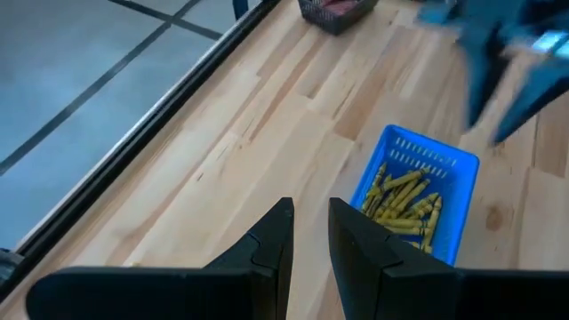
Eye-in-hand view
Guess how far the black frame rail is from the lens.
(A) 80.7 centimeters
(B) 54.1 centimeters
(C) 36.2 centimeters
C
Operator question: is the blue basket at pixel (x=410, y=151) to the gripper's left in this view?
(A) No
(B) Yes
A
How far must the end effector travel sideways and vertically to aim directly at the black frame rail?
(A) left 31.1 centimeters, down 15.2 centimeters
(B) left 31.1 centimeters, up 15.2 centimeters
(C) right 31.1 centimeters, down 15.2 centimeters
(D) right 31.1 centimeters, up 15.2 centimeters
A
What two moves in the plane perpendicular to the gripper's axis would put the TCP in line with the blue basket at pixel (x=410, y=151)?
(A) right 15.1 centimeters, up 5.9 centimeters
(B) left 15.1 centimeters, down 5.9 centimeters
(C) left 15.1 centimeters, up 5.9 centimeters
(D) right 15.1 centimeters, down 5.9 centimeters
D
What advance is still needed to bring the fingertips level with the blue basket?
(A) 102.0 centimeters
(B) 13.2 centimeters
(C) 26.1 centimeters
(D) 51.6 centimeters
C
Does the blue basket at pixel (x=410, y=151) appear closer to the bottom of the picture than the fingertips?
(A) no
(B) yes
A
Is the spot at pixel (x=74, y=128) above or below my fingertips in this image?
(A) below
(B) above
B
